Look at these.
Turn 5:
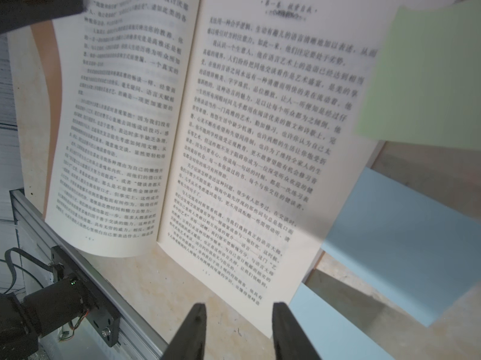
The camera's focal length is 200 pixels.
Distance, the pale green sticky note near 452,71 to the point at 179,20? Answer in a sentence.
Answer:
A string stretched from the pale green sticky note near 452,71 to the point at 179,20 would measure 15.5 cm.
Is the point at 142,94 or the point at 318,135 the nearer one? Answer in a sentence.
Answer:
Looking at the point at 142,94 and the point at 318,135, the camera sits closer to the point at 318,135.
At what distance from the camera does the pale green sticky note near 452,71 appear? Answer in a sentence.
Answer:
The pale green sticky note near 452,71 sits 9.0 cm from the camera.
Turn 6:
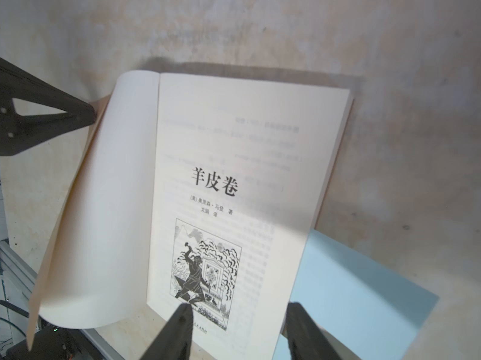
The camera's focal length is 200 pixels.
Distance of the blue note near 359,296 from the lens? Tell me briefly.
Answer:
The depth of the blue note near 359,296 is 11.8 cm.
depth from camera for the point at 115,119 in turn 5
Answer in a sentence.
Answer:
From the lens, the point at 115,119 in turn 5 is about 15.5 cm away.
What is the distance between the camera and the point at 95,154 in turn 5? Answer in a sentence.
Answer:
The depth at the point at 95,154 in turn 5 is 16.2 cm.
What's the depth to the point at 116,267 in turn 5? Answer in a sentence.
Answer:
The point at 116,267 in turn 5 lies at roughly 28.1 cm from the camera.
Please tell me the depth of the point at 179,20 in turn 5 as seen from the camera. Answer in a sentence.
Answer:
The point at 179,20 in turn 5 is at a depth of 14.2 cm.
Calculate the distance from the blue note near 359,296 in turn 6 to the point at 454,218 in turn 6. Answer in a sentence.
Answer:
From the blue note near 359,296 in turn 6 to the point at 454,218 in turn 6 it is 6.2 cm.
